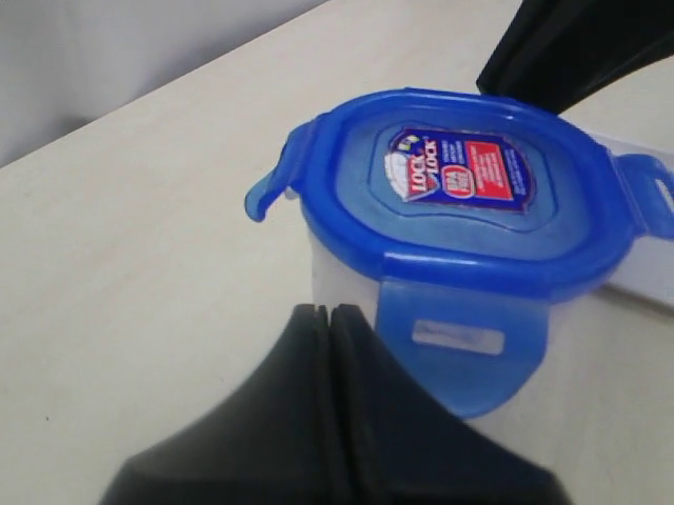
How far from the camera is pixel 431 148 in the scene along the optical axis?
5.72 inches

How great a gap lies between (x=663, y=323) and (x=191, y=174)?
1.128ft

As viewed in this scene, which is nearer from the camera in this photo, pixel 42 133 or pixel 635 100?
pixel 42 133

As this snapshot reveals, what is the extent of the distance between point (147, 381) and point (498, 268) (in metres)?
0.223

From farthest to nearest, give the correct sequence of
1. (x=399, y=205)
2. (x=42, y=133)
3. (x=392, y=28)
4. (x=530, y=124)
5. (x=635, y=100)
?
(x=392, y=28)
(x=635, y=100)
(x=42, y=133)
(x=530, y=124)
(x=399, y=205)

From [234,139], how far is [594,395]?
330 millimetres

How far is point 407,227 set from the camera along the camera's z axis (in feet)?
0.395

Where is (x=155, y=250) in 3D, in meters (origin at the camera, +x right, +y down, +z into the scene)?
(-0.120, 0.015, 0.348)

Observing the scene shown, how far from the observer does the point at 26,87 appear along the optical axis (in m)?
0.412

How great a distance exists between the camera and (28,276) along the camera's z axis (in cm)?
32.7

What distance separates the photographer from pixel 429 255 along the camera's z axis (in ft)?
0.375

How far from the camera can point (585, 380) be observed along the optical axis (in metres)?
0.288

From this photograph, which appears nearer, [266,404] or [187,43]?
[266,404]

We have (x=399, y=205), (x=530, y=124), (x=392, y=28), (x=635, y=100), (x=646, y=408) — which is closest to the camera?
(x=399, y=205)

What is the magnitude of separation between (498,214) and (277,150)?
1.101 feet

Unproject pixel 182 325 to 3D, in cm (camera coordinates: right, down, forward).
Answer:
(-8.9, 5.6, 30.4)

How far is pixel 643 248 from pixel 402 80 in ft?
0.958

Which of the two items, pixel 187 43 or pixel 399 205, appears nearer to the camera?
pixel 399 205

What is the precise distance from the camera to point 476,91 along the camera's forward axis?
0.539 m

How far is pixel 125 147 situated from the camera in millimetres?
437

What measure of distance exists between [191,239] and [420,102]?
0.236 metres

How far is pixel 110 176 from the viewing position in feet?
1.334

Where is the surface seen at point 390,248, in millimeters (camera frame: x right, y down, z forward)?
(12, 4, 115)
